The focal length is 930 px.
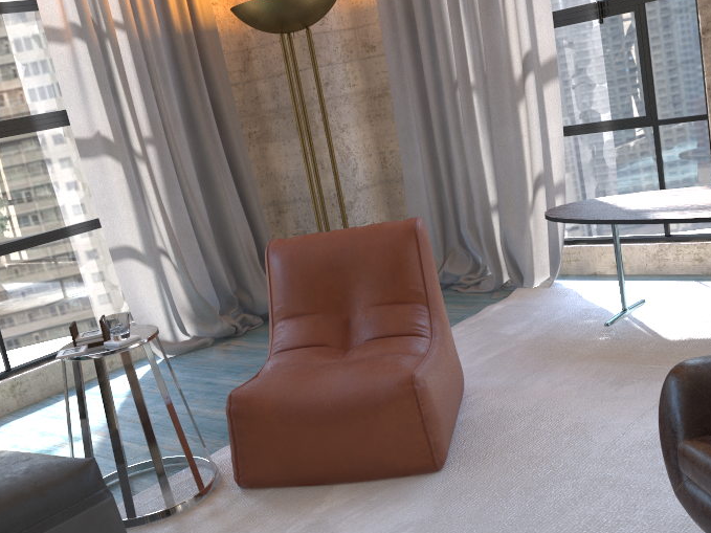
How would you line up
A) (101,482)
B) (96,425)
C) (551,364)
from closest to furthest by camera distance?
(101,482) → (551,364) → (96,425)

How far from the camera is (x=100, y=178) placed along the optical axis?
201 inches

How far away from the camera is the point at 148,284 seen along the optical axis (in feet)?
17.3

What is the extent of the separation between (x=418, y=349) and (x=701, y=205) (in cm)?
147

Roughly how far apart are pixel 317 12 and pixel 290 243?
68.5 inches

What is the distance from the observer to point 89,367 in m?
5.17

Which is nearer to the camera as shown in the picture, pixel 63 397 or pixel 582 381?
pixel 582 381

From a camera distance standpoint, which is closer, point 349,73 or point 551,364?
point 551,364

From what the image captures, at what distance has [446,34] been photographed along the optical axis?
535cm

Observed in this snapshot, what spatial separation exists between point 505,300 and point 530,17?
1510 mm

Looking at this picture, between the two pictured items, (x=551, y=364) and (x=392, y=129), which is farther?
(x=392, y=129)

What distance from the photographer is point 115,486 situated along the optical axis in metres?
3.54

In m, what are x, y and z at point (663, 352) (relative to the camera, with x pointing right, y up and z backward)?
(1.27, -0.35, -3.84)

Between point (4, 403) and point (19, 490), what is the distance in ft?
7.46

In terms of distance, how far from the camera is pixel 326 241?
12.2 ft

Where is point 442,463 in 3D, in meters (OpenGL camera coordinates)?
(0.29, -0.66, -3.11)

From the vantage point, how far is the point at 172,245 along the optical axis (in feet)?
17.2

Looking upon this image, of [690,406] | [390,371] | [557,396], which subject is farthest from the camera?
[557,396]

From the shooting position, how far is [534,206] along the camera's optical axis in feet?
17.1

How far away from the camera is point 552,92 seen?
501 cm

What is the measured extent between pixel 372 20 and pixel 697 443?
14.5 feet

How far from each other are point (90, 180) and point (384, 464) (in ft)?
9.01

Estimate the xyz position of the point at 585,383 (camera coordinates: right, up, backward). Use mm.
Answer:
(905, -462, -3659)
